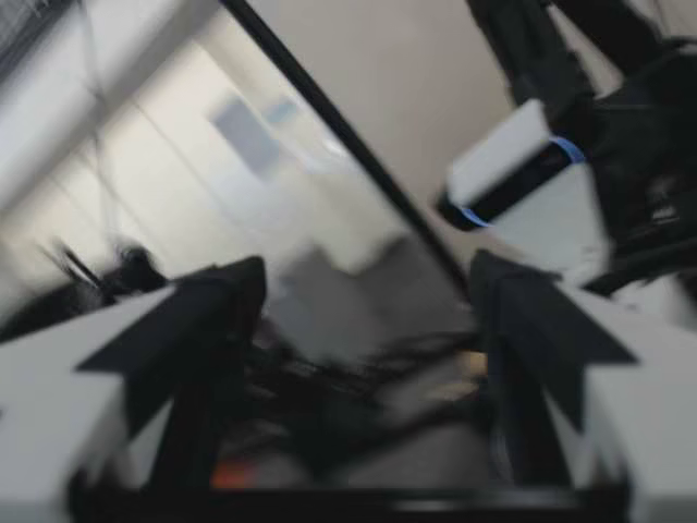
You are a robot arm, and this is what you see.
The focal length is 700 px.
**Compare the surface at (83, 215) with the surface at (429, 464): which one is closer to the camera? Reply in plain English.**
The closer one is the surface at (429, 464).

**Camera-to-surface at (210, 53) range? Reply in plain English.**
It's roughly 2.01 meters from the lens.

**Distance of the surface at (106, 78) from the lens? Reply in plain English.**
The camera is 2.03 meters from the surface at (106, 78).

